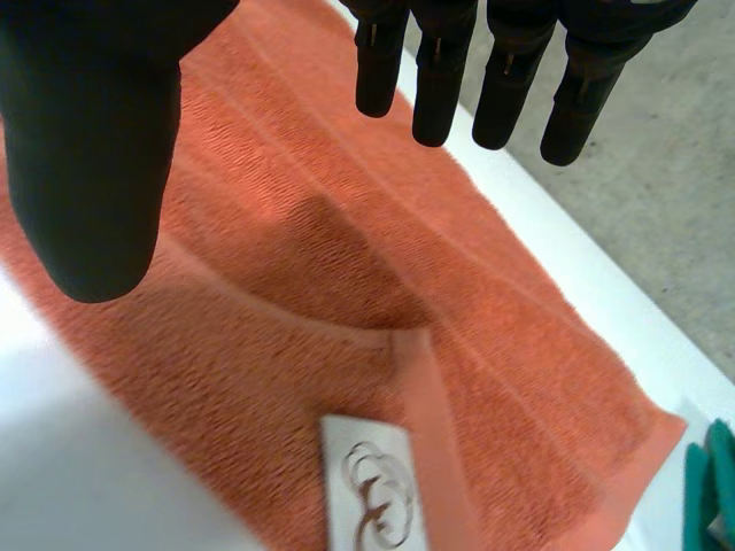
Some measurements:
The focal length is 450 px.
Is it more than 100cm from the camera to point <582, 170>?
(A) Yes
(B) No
B
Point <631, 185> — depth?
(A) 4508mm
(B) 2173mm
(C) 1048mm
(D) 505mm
D
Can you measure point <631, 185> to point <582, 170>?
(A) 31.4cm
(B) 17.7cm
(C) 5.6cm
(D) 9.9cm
C
